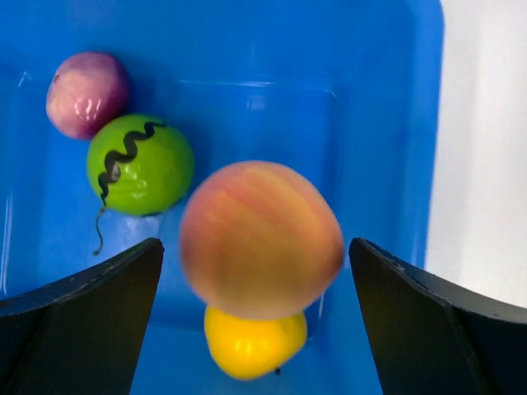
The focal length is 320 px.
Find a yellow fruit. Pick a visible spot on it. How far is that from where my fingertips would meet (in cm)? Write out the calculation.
Where the fingertips would meet: at (255, 244), depth ≈ 14.9 cm
Yellow fruit: at (248, 349), depth ≈ 22.6 cm
Forward = object depth - fingertip depth = 22.6 - 14.9 = 7.7 cm
Right of the fingertips ≈ -0.7 cm
Down from the fingertips ≈ 8.5 cm
Straight-line distance = √(forward² + right² + down²) = √(7.7² + (-0.7)² + 8.5²) = 11.5 cm
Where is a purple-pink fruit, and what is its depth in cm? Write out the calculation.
Pixel: (88, 92)
Opposite edges: (51, 121), (120, 64)
Size in pixels = √((120 - 51)² + (121 - 64)²) = 89 px
Physical size ≈ 7.3 cm
Distance = focal length · physical size / size in pixels = 320 · 7.3 / 89 = 26.2 cm
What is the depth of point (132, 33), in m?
0.245
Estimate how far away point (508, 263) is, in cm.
28.6
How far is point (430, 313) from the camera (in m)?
0.081
